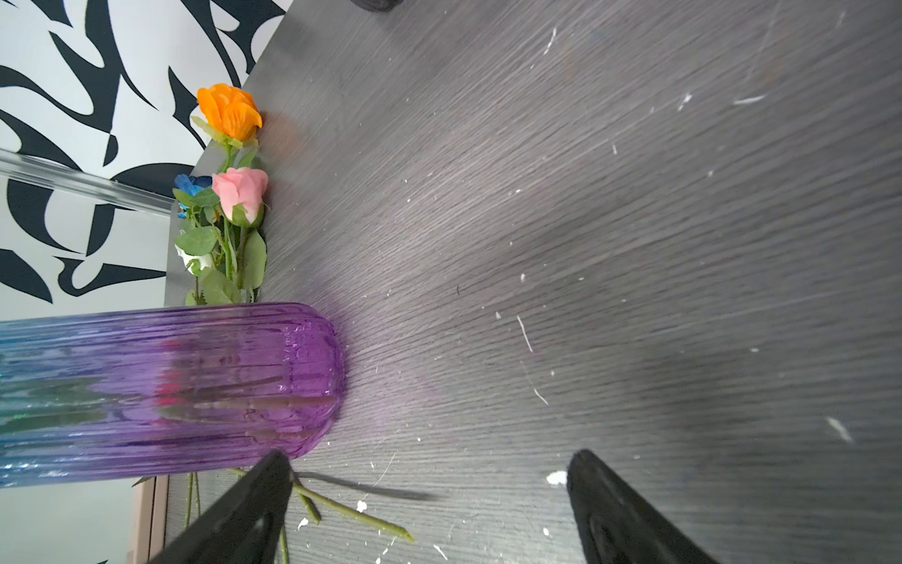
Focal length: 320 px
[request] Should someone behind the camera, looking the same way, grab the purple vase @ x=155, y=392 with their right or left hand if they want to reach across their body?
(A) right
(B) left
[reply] (A)
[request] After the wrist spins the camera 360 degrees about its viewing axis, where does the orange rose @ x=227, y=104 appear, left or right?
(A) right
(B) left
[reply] (B)
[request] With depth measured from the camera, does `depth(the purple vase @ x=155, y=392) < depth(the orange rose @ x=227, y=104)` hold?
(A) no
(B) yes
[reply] (B)
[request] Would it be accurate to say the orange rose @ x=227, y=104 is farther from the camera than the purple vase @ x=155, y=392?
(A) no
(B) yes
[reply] (B)
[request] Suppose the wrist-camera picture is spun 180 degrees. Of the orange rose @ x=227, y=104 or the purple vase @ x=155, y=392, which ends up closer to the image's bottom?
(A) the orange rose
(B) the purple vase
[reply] (A)
